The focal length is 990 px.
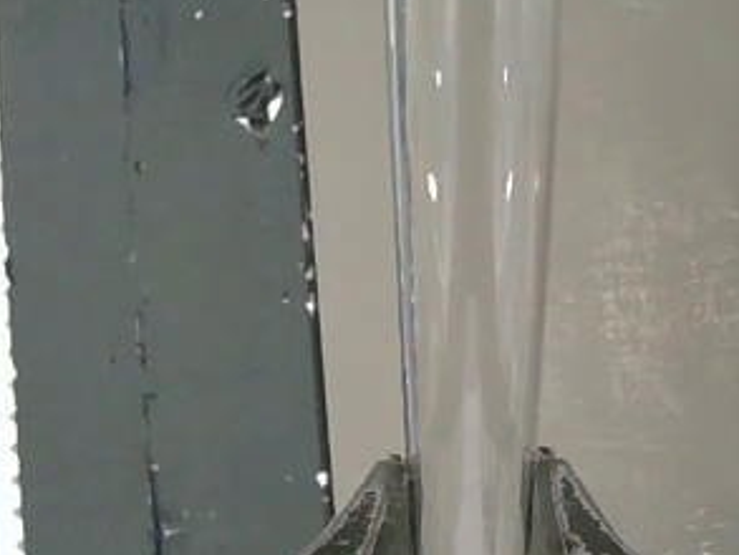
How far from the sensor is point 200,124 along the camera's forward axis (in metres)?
0.332

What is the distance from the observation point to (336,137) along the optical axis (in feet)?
1.028

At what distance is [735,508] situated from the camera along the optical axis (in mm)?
249

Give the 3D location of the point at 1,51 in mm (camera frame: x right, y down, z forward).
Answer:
(-127, -78, 370)

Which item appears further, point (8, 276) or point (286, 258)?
point (8, 276)

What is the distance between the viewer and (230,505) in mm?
314

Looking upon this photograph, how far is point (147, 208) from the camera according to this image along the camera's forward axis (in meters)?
0.337

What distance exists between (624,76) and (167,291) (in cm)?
15.9

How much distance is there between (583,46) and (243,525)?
177 mm

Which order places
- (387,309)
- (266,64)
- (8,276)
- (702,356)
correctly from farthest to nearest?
1. (8,276)
2. (266,64)
3. (387,309)
4. (702,356)

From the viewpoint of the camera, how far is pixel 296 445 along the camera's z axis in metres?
0.306

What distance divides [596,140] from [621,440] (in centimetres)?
8.5

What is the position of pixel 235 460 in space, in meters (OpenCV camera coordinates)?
(-0.041, 0.058, 0.314)

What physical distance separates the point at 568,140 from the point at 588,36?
3.0cm

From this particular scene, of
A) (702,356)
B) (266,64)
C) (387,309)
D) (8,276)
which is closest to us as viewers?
(702,356)

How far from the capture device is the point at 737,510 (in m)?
0.249

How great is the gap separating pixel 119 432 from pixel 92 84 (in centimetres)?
11.7

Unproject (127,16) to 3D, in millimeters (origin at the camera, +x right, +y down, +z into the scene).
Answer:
(-79, -86, 349)

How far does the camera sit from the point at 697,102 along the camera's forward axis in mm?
266

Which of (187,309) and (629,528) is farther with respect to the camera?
(187,309)

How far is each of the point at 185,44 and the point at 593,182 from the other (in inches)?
5.72

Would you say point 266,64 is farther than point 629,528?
Yes

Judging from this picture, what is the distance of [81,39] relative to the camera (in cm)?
35.4
